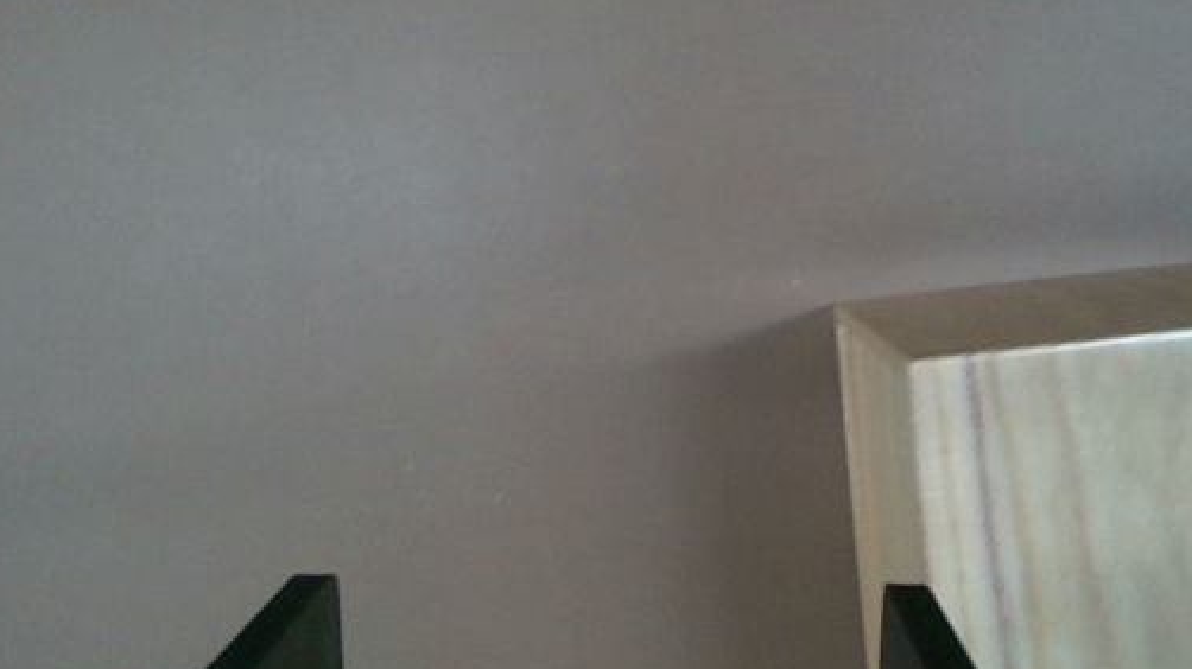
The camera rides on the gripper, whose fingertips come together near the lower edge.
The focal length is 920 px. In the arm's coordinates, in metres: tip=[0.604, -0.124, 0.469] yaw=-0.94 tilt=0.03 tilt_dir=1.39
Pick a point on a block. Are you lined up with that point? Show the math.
Block: at (1145, 475)
Where the gripper would land: (670, 333)
Offset right in the image ≈ 0.228 m
Offset up in the image ≈ -0.048 m
Image right, in the arm's axes = (cos(yaw), sin(yaw)) = (cos(-0.94), sin(-0.94)) = (0.590, -0.808)
Image up, in the arm's axes = (-sin(yaw), cos(yaw)) = (0.808, 0.590)
Move = offset right × image right + offset up × image up = 0.228 × (0.590, -0.808) + (-0.048) × (0.808, 0.590) = (0.096, -0.213) m
Goal = tip + move = (0.604, -0.124) + (0.096, -0.213) = (0.700, -0.337) m
Length of the move = √(0.096² + (-0.213)²) = 0.234 m
Lined up (within 0.02 m)? 0.234 ≥ 0.02, so no
